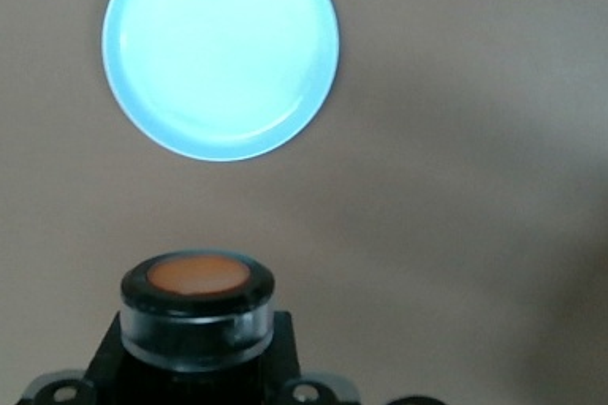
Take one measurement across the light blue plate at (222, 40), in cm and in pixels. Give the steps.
True span ≈ 18.7 cm
Opposite edges: (103, 43), (338, 43)
Span in pixels = 338 − 103 = 235 px
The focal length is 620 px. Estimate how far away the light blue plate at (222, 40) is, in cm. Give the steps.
Depth = focal length × true span / span in pixels = 620 × 18.7 / 235 = 49.3 cm
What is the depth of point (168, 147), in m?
0.51
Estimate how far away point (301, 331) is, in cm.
56.1
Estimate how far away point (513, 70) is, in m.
0.50
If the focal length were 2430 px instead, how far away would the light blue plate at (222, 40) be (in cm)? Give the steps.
Depth = focal length × true span / span in pixels = 2430 × 18.7 / 235 = 193.4 cm
